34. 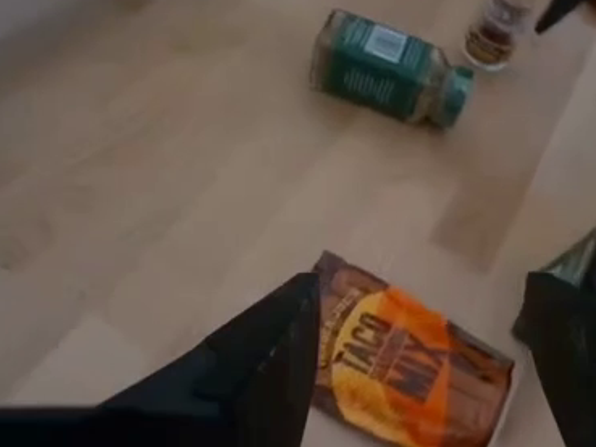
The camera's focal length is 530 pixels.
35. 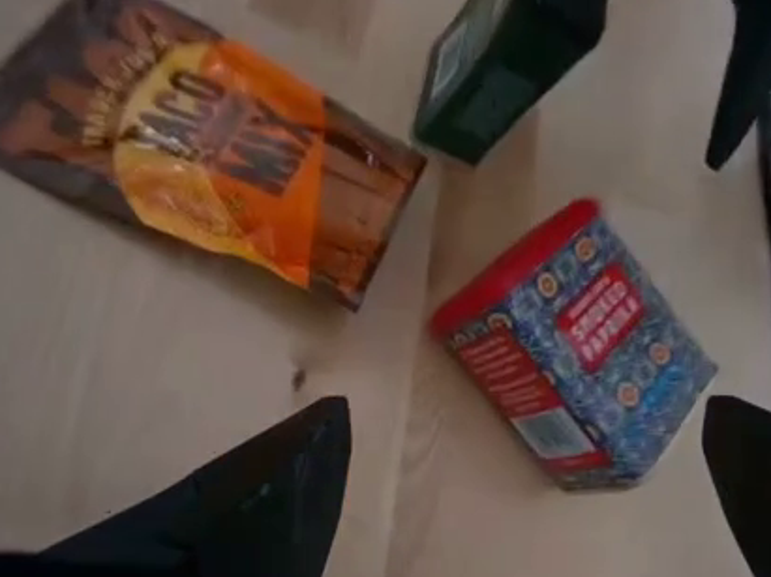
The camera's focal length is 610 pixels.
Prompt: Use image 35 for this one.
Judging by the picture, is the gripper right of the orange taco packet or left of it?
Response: Right

